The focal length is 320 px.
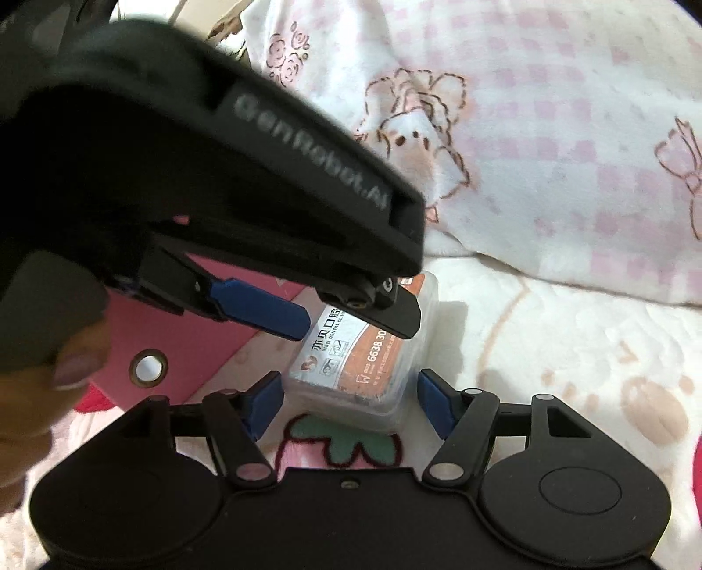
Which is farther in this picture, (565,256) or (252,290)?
(565,256)

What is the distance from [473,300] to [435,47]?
0.644 ft

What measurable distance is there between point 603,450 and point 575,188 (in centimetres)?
16.5

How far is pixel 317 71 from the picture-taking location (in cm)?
24.8

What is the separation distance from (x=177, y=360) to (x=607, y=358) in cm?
24.3

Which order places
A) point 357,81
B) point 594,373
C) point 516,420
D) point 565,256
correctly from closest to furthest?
point 516,420
point 594,373
point 565,256
point 357,81

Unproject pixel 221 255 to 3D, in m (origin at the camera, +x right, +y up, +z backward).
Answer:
(-0.030, 0.011, -0.073)

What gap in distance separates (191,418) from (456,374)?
123 millimetres

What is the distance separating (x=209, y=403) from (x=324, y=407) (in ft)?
0.209

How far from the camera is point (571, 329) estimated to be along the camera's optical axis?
152mm

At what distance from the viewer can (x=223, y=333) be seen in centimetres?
19.6

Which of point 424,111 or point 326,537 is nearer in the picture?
point 326,537

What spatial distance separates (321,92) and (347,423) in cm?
27.0

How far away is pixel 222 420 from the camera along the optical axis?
0.076m

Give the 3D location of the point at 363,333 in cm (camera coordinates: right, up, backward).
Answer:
(0.6, -1.3, -13.8)

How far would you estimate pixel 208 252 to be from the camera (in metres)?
0.071

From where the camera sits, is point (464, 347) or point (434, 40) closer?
point (464, 347)

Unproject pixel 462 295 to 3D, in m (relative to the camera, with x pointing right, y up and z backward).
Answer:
(0.070, 0.005, -0.194)

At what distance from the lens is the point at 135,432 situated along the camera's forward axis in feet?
0.222

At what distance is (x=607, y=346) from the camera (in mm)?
137

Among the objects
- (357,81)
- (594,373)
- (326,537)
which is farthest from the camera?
(357,81)

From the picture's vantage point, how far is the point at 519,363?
0.487ft

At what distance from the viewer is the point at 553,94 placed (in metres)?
0.147
